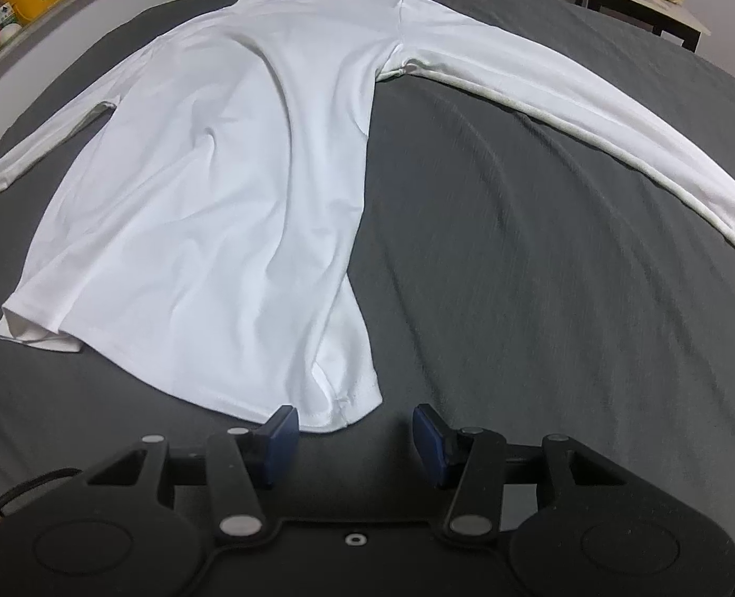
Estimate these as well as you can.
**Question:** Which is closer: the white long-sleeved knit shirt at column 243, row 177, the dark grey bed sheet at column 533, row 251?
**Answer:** the dark grey bed sheet

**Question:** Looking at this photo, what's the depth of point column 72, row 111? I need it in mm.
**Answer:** around 389 millimetres

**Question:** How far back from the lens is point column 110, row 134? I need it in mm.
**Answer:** around 316 millimetres

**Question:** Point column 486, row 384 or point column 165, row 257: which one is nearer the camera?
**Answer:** point column 486, row 384

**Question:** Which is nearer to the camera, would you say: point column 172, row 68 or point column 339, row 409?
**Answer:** point column 339, row 409

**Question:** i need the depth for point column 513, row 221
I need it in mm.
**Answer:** around 224 millimetres

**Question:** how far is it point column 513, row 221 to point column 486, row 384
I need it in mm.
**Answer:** around 104 millimetres

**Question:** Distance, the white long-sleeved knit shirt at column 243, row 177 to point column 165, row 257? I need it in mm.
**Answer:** around 80 millimetres

